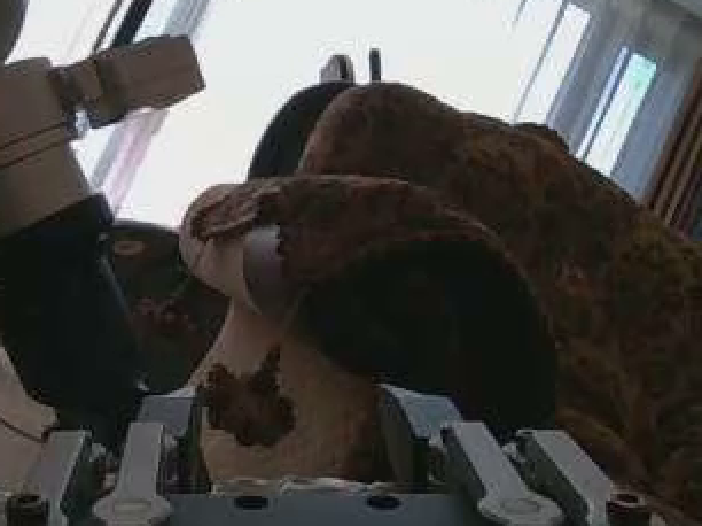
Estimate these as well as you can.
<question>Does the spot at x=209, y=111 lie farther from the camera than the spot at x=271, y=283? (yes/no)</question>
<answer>Yes.</answer>
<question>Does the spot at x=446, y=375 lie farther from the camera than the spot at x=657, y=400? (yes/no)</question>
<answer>No.</answer>
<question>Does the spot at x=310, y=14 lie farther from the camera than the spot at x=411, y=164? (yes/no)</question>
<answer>Yes.</answer>
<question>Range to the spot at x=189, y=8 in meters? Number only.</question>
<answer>3.34</answer>
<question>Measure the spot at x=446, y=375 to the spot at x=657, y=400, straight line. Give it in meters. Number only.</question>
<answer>0.91</answer>
